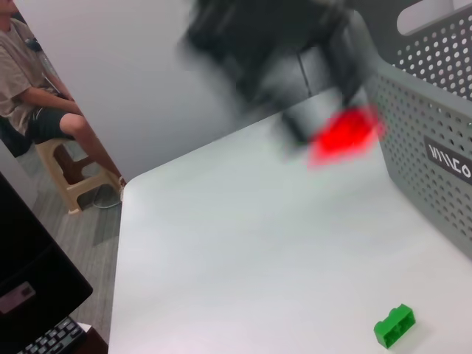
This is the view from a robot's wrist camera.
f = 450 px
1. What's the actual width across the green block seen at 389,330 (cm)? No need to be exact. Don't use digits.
Two centimetres
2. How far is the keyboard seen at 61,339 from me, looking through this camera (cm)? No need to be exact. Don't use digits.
Seventy-five centimetres
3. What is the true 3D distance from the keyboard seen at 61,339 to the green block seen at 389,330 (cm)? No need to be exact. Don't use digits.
Sixty-one centimetres
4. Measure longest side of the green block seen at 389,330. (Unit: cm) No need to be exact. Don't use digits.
Three centimetres
